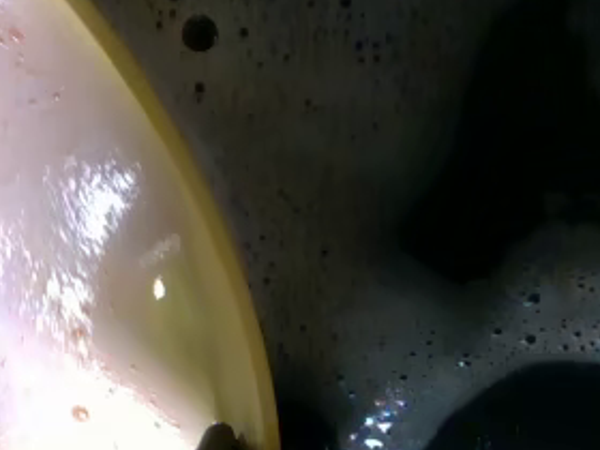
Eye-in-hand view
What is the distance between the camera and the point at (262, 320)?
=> 9.2 centimetres
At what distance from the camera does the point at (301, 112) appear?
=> 8.4 centimetres
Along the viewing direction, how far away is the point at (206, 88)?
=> 8.3 centimetres
